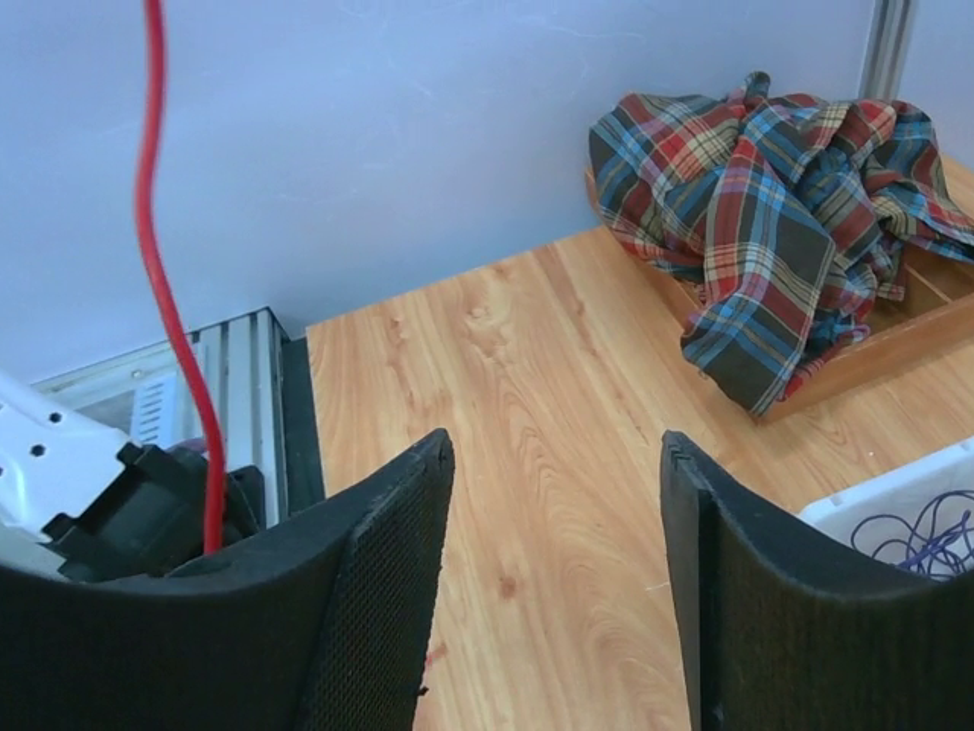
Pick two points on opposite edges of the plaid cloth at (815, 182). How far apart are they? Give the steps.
True span ≈ 26.3 cm
Edges: (667, 271), (926, 117)
Span in pixels = √((926 − 667)² + (271 − 117)²) = 301 px
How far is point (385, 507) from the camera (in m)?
0.096
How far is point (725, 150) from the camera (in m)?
0.496
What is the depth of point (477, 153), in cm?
65.2
